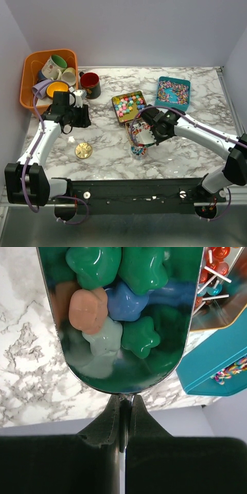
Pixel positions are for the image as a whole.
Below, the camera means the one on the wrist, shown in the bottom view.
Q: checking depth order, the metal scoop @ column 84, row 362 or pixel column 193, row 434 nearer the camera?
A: The metal scoop @ column 84, row 362.
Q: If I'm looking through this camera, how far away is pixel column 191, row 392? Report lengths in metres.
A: Approx. 0.381 m.
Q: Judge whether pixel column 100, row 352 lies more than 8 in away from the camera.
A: No.
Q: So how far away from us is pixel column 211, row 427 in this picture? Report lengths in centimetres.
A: Approx. 73.3 cm.
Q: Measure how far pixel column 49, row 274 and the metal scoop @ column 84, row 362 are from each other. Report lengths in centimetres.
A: Approx. 4.5 cm.
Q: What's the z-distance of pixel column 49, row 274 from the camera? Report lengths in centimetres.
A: Approx. 8.4 cm.
